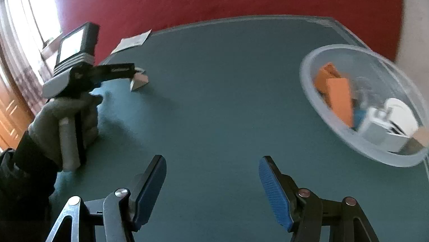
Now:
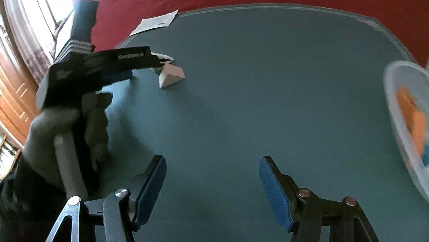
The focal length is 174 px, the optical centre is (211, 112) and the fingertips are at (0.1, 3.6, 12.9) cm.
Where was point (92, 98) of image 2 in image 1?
[88, 96]
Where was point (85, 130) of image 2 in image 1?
[85, 117]
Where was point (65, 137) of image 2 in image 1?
[69, 119]
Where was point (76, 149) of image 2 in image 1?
[76, 131]
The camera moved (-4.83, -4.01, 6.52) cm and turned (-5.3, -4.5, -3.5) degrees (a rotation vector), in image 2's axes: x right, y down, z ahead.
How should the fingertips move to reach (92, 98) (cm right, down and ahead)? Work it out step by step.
Match in image 1: (88, 96)
Lens distortion: too large to triangulate
Depth: about 14.3 cm
Right of the camera: about -11.8 cm
Down from the camera: about -1.4 cm
Offset = (right, down, depth) - fingertips = (-11.8, -1.4, 14.3) - (0.1, 3.6, 12.9) = (-11.9, -5.0, 1.4) cm
Between the fingers? no
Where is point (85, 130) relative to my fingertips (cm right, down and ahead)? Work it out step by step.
Match in image 1: (85, 117)
Lens distortion: too large to triangulate
Depth: about 14.1 cm
Right of the camera: about -12.8 cm
Down from the camera: about 1.8 cm
Offset = (right, down, depth) - fingertips = (-12.8, 1.8, 14.1) - (0.1, 3.6, 12.9) = (-12.9, -1.8, 1.2) cm
Between the fingers? no
